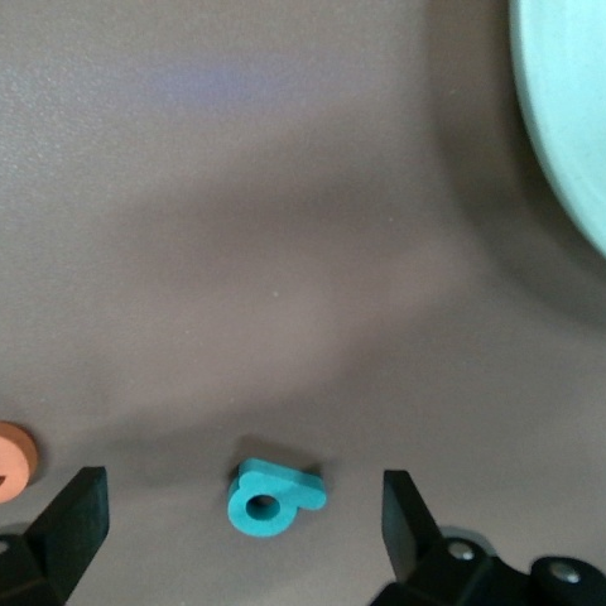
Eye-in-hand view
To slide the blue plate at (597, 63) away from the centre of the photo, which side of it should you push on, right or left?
left
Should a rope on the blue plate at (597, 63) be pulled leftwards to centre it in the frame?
yes
